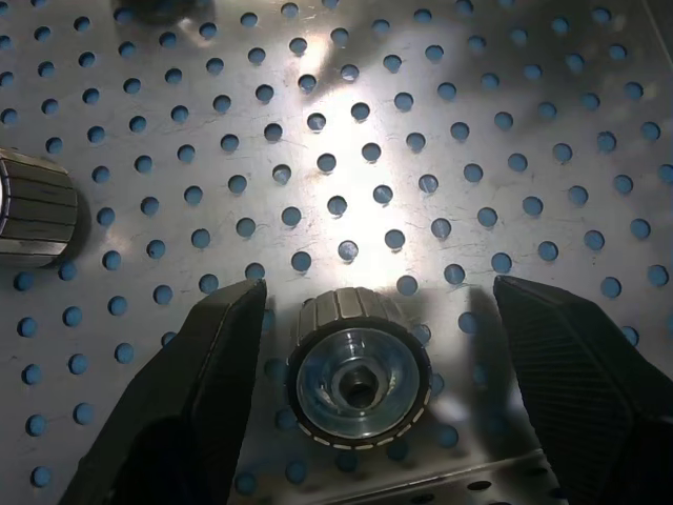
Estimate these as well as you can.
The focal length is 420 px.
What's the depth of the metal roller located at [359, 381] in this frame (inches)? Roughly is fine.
About 4 inches.

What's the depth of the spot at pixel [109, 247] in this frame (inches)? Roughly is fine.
About 5 inches.

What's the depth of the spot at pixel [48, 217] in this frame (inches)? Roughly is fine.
About 5 inches.

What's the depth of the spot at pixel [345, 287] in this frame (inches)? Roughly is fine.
About 5 inches.

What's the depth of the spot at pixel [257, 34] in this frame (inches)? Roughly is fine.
About 6 inches.

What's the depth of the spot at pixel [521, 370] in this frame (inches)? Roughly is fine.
About 4 inches.

